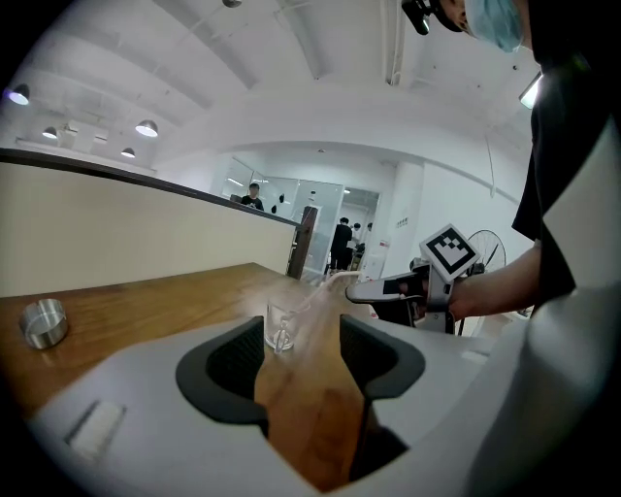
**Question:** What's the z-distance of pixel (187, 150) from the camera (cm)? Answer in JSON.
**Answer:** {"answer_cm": 252.5}

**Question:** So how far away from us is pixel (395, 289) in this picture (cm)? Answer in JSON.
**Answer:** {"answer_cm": 17.6}

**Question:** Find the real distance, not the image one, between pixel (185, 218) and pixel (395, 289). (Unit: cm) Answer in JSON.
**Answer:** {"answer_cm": 56.0}

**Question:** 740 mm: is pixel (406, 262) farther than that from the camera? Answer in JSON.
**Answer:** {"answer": true}

